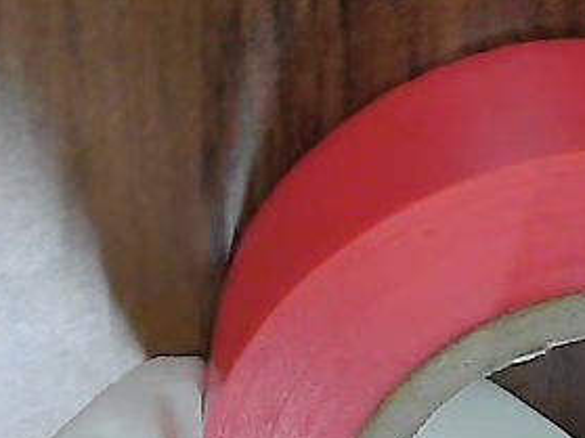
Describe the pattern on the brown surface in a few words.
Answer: streaky dark wood grain
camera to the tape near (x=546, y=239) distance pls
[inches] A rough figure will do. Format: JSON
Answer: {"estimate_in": 3}
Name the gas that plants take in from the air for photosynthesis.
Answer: carbon dioxide
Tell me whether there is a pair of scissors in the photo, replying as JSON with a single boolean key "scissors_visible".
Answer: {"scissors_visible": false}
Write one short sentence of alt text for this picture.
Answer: A close-up of part of a red roll of tape on a brown wood-grain surface.
